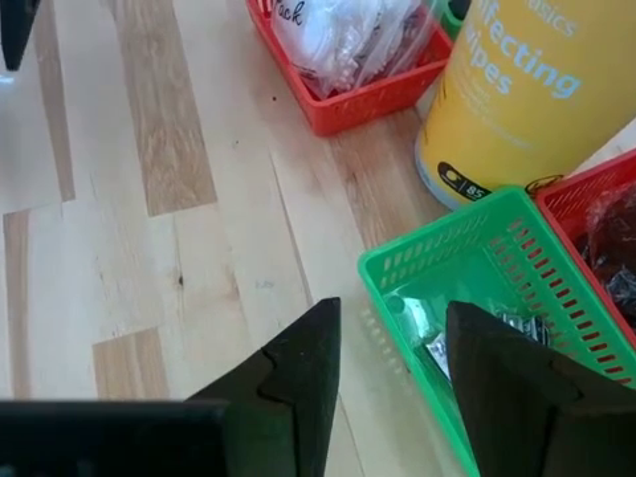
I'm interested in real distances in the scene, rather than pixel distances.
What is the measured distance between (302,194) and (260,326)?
0.096m

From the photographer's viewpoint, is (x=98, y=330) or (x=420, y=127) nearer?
(x=98, y=330)

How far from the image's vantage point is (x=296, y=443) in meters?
0.062

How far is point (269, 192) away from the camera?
0.306m

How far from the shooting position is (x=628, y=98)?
17.6 centimetres

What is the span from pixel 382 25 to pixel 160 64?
0.174 metres

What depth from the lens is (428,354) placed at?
256mm

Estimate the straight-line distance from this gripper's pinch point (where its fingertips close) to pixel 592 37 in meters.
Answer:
0.134

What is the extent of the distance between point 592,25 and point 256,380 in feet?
0.561

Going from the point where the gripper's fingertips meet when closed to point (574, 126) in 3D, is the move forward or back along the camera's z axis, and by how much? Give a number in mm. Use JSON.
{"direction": "forward", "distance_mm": 87}

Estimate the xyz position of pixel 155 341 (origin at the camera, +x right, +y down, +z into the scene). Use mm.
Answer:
(-97, 62, 267)

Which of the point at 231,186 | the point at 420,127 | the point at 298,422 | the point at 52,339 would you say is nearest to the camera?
the point at 298,422

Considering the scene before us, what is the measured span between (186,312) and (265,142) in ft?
0.435

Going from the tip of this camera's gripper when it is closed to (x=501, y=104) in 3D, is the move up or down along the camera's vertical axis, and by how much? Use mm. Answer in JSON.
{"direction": "up", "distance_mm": 85}

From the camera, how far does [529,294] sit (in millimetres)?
269

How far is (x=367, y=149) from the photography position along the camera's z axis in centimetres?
32.2

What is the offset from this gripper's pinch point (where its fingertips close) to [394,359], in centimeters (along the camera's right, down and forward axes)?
(2.9, 5.7, 15.8)

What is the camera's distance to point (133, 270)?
11.14 inches

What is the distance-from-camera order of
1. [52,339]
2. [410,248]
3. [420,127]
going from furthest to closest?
1. [420,127]
2. [52,339]
3. [410,248]

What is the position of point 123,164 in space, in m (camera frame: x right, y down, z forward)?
(-0.134, -0.051, 0.311)

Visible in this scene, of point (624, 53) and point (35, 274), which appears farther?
point (35, 274)

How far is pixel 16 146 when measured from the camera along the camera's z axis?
0.313 meters

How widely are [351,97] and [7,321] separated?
0.817 ft

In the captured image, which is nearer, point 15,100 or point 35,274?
point 35,274

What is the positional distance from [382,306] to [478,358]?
0.139 meters

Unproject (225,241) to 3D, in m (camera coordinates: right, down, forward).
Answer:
(-0.060, 0.002, 0.292)

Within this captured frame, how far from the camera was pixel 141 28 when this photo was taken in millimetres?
356
